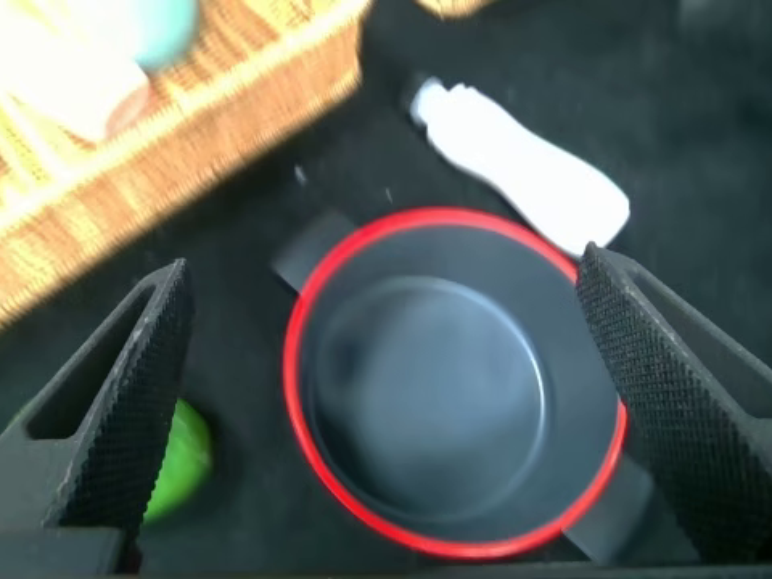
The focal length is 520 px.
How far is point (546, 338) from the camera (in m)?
0.273
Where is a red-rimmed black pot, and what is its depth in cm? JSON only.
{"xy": [455, 409], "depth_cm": 27.9}
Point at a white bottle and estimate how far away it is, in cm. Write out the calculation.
Location: (566, 198)
Endpoints: (419, 91), (614, 235)
Size in pixels = √((614 - 419)² + (235 - 91)²) = 242 px
Physical size ≈ 14.3 cm
Distance = focal length · physical size / size in pixels = 520 · 14.3 / 242 = 30.7 cm
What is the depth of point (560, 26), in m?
0.385
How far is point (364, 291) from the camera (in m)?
0.300
